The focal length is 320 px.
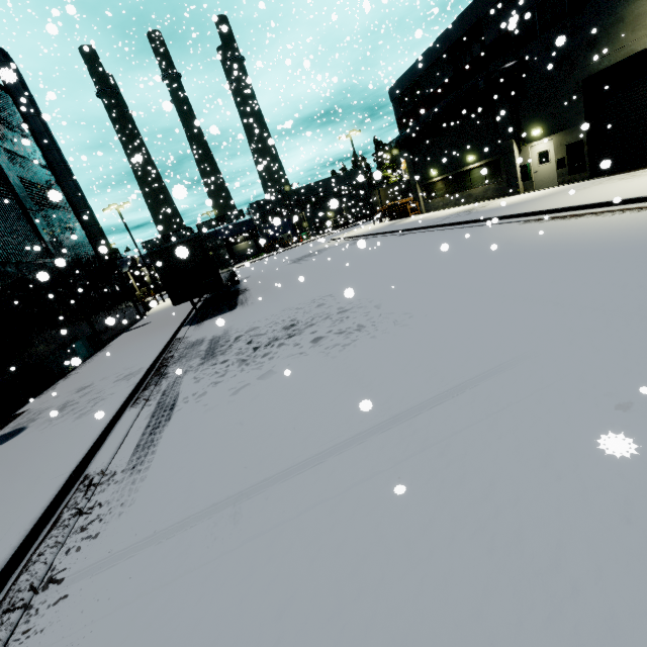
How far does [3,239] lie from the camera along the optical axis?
13.4 meters

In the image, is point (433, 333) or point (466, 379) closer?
point (466, 379)

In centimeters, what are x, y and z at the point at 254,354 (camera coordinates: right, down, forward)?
(-185, 82, 862)

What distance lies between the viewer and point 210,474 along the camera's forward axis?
4379 mm

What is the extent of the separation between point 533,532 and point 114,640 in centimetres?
352

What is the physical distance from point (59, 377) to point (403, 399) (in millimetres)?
14872

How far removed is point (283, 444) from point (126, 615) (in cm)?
220

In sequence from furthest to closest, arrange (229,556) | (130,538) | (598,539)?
1. (130,538)
2. (229,556)
3. (598,539)

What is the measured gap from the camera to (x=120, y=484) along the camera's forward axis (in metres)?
4.89

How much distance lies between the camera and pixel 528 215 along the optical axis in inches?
523

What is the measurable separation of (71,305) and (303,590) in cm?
1883

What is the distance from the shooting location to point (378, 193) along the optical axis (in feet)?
138

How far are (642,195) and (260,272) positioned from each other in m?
27.3

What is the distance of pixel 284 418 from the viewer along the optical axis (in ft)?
16.8

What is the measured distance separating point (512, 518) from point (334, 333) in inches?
228

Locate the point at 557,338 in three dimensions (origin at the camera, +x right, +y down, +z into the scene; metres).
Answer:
(3.40, 0.21, 4.70)

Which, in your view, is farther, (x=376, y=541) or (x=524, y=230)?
(x=524, y=230)

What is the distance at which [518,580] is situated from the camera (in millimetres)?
2186

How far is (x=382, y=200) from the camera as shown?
4225cm

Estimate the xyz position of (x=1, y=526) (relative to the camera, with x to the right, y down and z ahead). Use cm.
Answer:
(-439, 277, 441)

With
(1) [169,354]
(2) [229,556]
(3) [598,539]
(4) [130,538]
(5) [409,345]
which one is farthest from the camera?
(1) [169,354]

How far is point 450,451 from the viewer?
11.1 feet

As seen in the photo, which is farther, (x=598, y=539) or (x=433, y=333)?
(x=433, y=333)
